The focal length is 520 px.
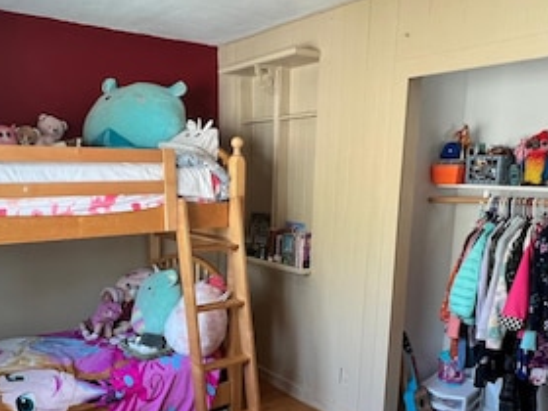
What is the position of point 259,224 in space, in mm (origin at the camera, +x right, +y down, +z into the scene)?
(-118, 146, 3496)

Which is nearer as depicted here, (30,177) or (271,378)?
(30,177)

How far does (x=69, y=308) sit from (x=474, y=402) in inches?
99.7

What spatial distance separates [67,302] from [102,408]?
1113 millimetres

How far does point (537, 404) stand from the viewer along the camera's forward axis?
2759 mm

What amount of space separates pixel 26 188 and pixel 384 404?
205 cm

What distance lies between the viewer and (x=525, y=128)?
2888 millimetres

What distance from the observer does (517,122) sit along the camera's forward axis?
2.92 meters

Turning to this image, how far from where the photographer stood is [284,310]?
331 cm

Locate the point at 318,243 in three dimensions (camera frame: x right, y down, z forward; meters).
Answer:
(0.24, 0.24, 3.03)

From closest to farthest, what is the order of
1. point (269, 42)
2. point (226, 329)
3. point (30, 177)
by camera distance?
point (30, 177)
point (226, 329)
point (269, 42)

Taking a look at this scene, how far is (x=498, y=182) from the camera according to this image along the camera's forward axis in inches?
107

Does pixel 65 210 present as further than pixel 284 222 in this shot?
No

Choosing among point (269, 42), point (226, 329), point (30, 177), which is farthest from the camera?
point (269, 42)

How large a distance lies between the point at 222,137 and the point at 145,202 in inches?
56.5

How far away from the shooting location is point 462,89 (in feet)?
10.1

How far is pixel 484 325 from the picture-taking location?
8.25 feet

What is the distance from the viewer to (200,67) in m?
3.62

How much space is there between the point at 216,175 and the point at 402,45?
3.43ft

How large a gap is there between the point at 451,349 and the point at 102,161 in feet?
6.69

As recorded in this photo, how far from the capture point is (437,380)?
3010 millimetres

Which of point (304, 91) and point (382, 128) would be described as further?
point (304, 91)

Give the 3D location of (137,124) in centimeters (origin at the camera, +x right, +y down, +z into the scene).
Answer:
(-68, -38, 257)
